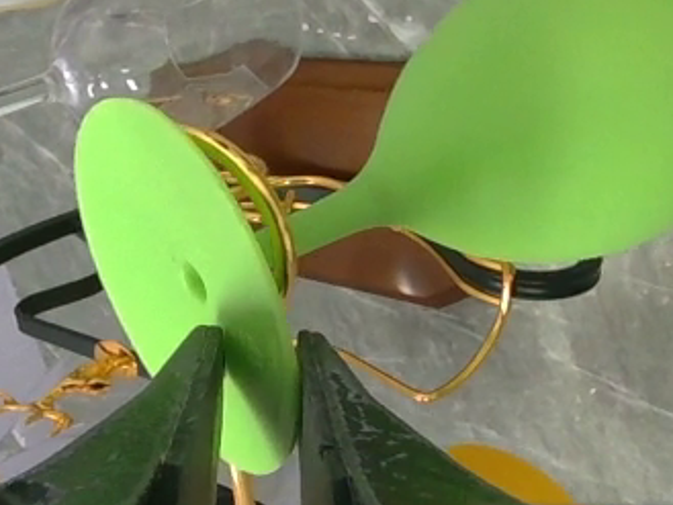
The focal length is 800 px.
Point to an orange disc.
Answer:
(510, 473)

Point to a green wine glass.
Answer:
[577, 119]

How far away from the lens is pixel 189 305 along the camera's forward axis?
0.161 meters

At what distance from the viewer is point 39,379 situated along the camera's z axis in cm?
74.0

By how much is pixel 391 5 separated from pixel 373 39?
0.069ft

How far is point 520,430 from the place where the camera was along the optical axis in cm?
48.2

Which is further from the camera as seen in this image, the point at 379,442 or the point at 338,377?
the point at 338,377

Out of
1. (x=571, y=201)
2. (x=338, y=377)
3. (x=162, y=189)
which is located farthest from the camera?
(x=571, y=201)

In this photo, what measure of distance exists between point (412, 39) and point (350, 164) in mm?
75

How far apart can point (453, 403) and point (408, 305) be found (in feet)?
0.226

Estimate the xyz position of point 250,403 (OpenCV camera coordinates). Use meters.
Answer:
(-0.016, 0.028, 0.145)

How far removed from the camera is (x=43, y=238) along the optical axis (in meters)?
0.414

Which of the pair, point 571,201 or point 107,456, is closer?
point 107,456

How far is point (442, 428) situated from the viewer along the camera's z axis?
51.2 cm

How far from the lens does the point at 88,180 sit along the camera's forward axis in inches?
6.69

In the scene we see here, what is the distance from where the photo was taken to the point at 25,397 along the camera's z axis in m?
0.727

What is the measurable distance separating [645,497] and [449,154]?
1.154 feet

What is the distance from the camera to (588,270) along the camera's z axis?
0.344 metres

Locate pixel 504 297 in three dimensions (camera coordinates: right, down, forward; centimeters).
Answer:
(6.8, 1.8, 33.6)
